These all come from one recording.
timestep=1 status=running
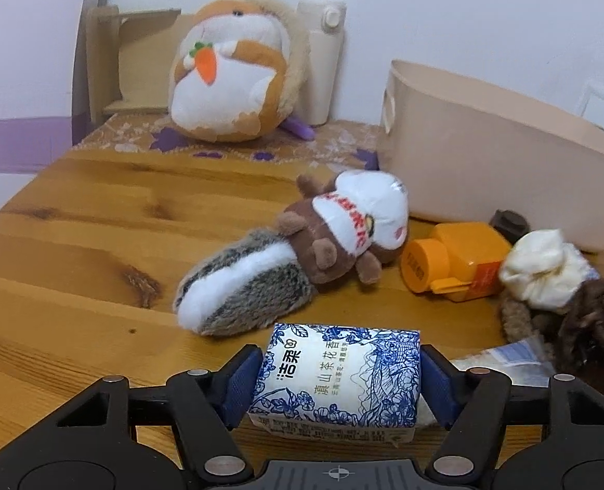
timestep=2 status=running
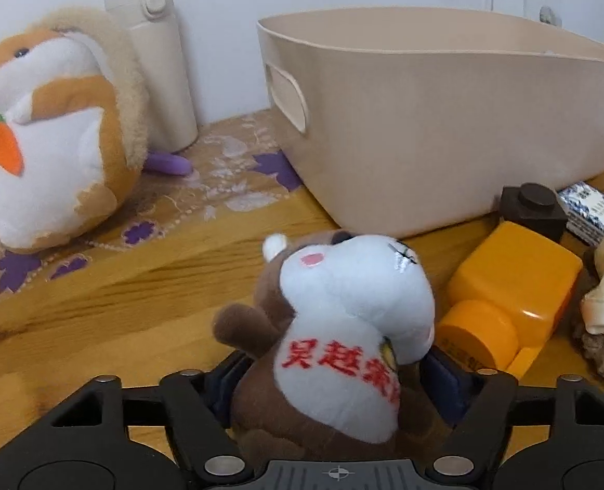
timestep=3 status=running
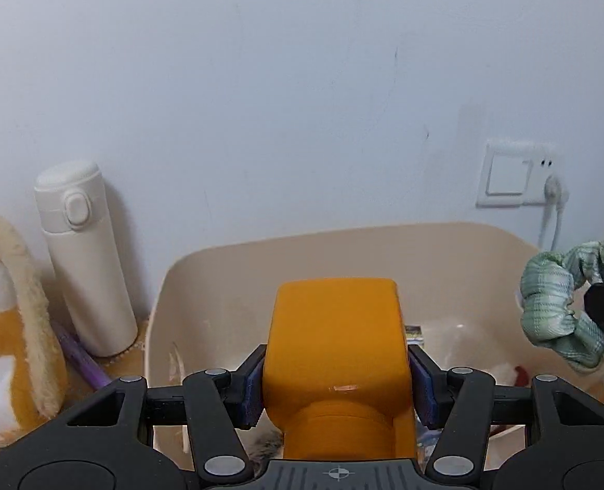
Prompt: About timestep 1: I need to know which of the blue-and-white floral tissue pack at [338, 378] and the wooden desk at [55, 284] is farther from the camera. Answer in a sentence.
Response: Seen from the camera, of the blue-and-white floral tissue pack at [338, 378] and the wooden desk at [55, 284] the further one is the wooden desk.

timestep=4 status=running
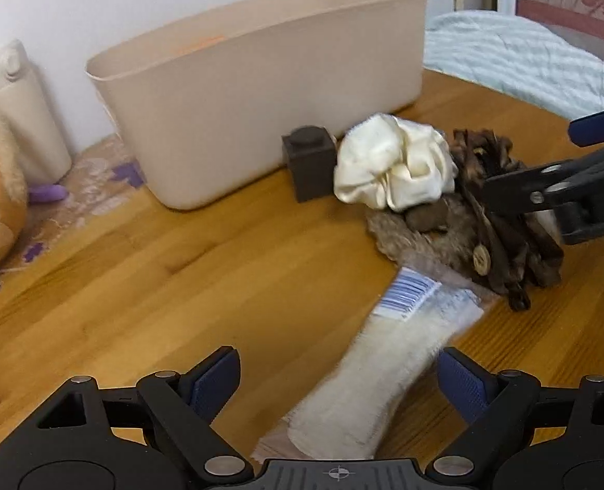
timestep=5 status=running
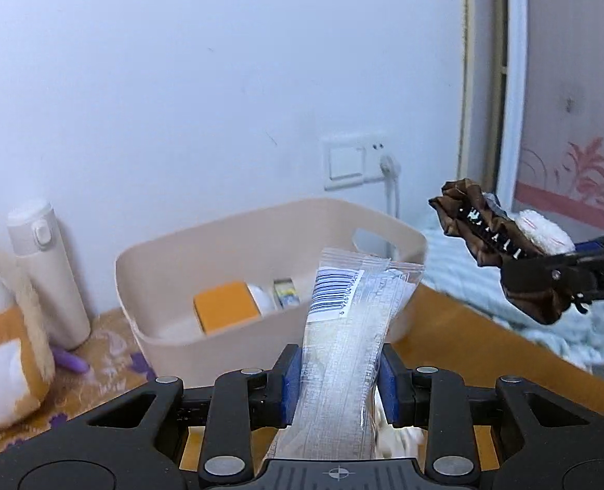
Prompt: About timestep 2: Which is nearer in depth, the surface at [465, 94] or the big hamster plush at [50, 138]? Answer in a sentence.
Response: Of the surface at [465, 94] and the big hamster plush at [50, 138], nearest the camera position is the surface at [465, 94].

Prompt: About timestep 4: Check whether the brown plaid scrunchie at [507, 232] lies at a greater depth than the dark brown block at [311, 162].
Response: no

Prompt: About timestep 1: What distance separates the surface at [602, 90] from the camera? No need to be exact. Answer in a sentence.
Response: Seen from the camera, the surface at [602, 90] lies at a depth of 48 cm.

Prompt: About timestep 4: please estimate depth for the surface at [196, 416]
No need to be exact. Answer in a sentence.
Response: The distance between the lens and the surface at [196, 416] is 8 cm.

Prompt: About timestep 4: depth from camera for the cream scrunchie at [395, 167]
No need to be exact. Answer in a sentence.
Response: The depth of the cream scrunchie at [395, 167] is 19 cm.

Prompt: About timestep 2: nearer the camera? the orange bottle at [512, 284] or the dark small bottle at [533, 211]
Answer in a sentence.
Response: Between the orange bottle at [512, 284] and the dark small bottle at [533, 211], the one closer to the camera is the orange bottle.

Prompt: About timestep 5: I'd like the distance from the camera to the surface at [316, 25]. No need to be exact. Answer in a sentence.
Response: The estimated depth of the surface at [316, 25] from the camera is 53 cm.

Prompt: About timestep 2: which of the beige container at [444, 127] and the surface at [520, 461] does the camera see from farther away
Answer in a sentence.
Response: Checking the beige container at [444, 127] against the surface at [520, 461], the farther from the camera turns out to be the beige container at [444, 127].

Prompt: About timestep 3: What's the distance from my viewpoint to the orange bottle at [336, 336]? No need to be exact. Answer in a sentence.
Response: Along the camera's viewing axis, the orange bottle at [336, 336] is 12 cm out.

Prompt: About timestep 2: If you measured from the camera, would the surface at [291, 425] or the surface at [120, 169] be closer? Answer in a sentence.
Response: Between the surface at [291, 425] and the surface at [120, 169], the lens is nearest to the surface at [291, 425].

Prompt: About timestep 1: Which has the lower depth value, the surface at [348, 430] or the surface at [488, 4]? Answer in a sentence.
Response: Of the surface at [348, 430] and the surface at [488, 4], the camera is closer to the surface at [348, 430].

